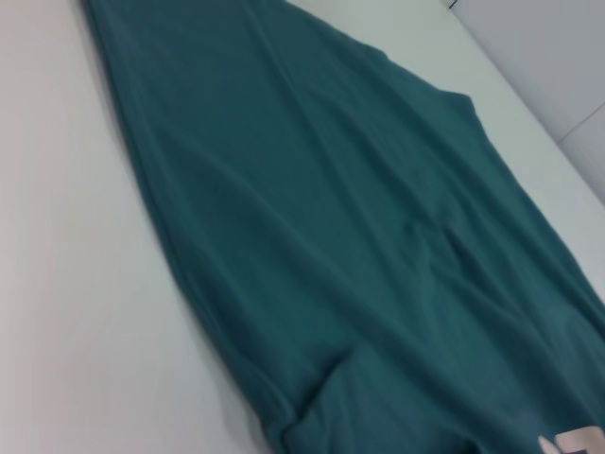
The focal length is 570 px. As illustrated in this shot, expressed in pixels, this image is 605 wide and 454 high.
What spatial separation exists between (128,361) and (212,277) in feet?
0.19

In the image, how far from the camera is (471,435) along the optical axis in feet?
0.97

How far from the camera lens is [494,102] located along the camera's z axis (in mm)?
894

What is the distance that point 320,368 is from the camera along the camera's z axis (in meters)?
0.26

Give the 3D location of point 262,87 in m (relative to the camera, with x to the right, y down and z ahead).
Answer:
(-0.025, -0.105, 0.421)

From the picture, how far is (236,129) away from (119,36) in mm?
86

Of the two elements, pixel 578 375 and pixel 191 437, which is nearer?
pixel 191 437

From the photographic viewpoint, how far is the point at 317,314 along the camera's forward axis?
0.28 metres

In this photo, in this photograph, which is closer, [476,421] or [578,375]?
[476,421]

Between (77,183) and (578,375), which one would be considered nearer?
(77,183)

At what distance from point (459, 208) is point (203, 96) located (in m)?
0.25

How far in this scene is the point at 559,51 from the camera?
3.403ft

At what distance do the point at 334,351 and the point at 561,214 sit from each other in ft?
1.79

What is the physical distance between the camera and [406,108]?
0.57 metres

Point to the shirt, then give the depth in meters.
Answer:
(359,236), 0.365 meters

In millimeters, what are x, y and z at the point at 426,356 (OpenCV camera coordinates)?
(68, 66, 303)

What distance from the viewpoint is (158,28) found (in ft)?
1.25

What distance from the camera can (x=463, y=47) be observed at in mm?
1031
